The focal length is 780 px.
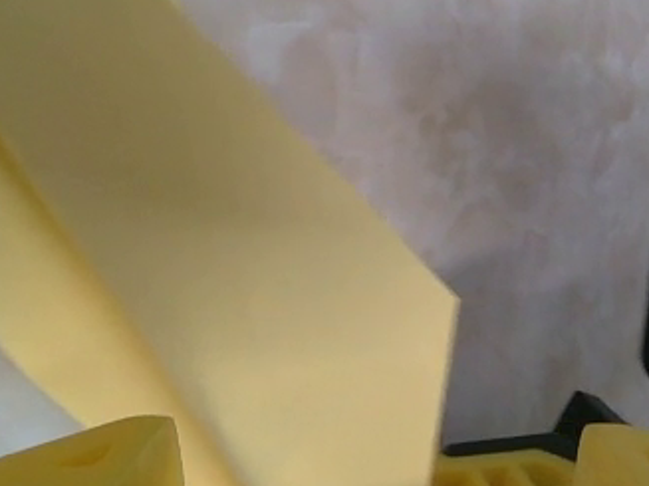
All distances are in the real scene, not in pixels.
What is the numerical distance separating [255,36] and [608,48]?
193mm

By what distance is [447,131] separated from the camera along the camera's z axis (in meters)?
0.234

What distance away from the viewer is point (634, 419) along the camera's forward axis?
35.2cm

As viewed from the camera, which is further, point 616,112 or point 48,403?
point 616,112

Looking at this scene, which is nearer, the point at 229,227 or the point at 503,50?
the point at 229,227

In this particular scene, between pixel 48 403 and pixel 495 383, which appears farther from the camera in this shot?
pixel 495 383

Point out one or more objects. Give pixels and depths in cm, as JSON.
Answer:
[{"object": "creased paper", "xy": [149, 209], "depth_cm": 12.8}]

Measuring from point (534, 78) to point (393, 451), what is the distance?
158 millimetres

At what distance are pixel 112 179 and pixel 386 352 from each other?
0.059 m

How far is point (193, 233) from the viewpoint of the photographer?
0.430ft

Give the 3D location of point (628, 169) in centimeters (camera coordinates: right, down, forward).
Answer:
(13.3, -3.2, 33.2)

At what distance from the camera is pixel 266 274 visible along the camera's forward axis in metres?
0.137

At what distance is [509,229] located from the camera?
263mm

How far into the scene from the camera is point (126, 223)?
0.129 m

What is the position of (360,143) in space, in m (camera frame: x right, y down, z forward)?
(0.010, -0.026, 0.206)

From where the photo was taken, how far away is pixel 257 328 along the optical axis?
140mm

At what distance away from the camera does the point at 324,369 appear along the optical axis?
0.481ft
